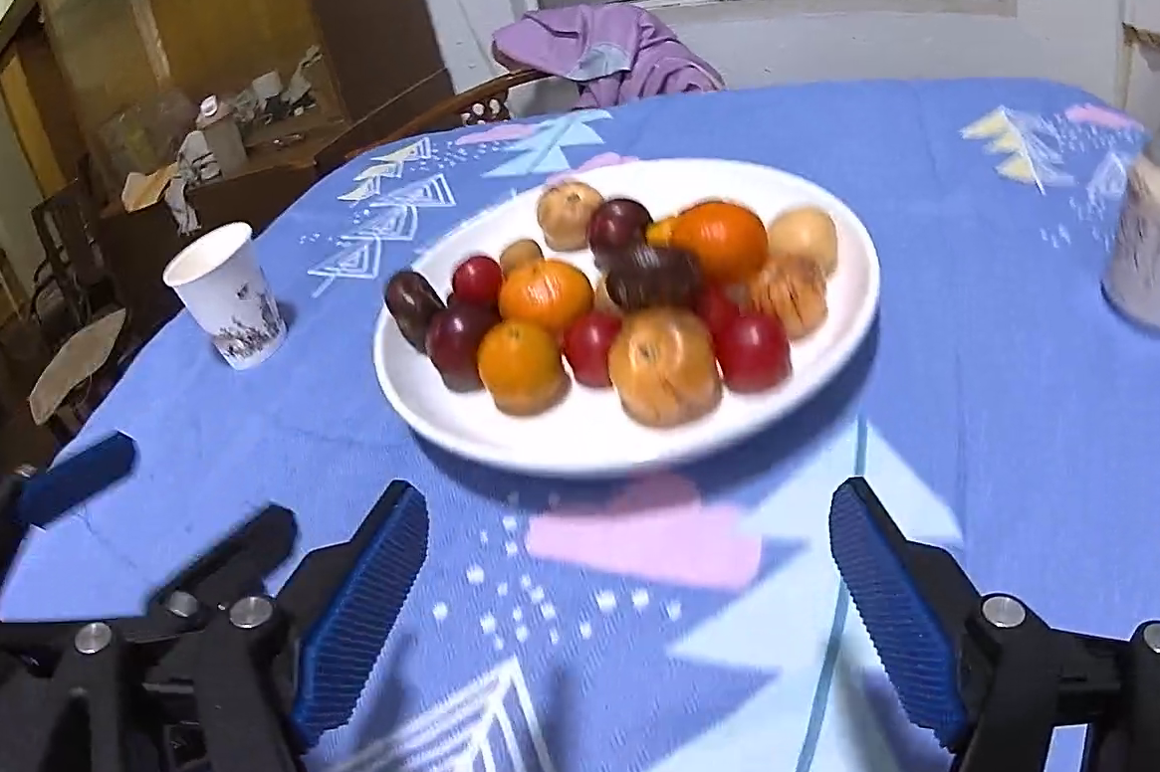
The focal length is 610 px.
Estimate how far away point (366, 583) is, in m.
0.084
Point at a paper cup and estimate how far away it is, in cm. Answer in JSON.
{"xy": [220, 282], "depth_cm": 33.0}
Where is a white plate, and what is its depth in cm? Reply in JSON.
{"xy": [580, 439], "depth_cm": 25.8}
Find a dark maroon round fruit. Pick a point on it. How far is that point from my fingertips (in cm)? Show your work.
Where the fingertips would meet: at (636, 494), depth: about 12.9 cm
Dark maroon round fruit: at (458, 326), depth: about 27.8 cm
Forward = object depth - fingertip depth = 27.8 - 12.9 = 14.9 cm
Right of the fingertips: about -8.2 cm
Down from the fingertips: about -3.6 cm
Total distance = sqrt(forward^2 + right^2 + down^2) = sqrt(14.9^2 + (-8.2)^2 + (-3.6)^2) = 17.4 cm
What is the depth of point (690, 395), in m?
0.237
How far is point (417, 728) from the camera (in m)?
0.169
